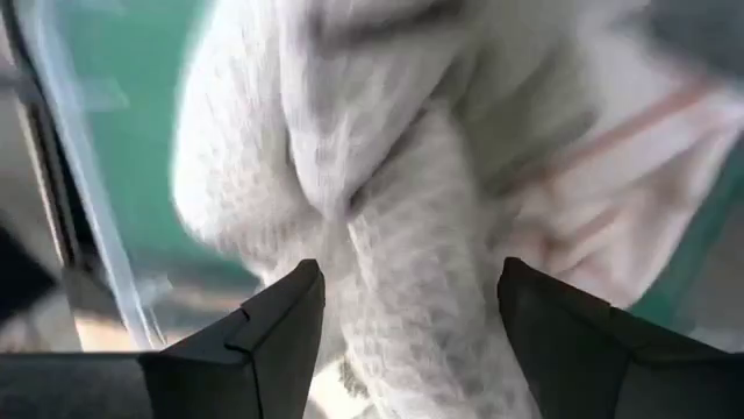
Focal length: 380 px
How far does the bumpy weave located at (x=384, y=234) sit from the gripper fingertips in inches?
about 0.6 inches

